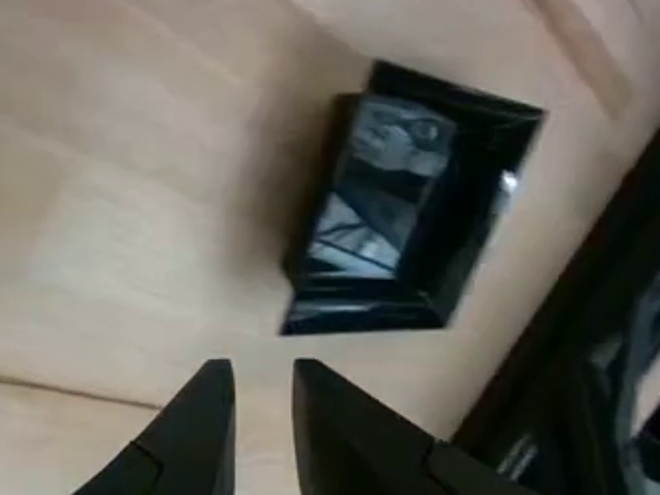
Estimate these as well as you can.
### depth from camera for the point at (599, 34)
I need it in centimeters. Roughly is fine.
20 cm or so.

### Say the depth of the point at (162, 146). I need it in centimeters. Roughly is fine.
About 13 cm.

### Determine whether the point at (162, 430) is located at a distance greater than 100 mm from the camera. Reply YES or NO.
NO

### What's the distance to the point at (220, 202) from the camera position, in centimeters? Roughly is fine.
Looks like 14 cm.

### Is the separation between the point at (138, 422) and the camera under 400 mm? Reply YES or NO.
YES

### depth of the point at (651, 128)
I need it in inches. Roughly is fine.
It's 10 in away.

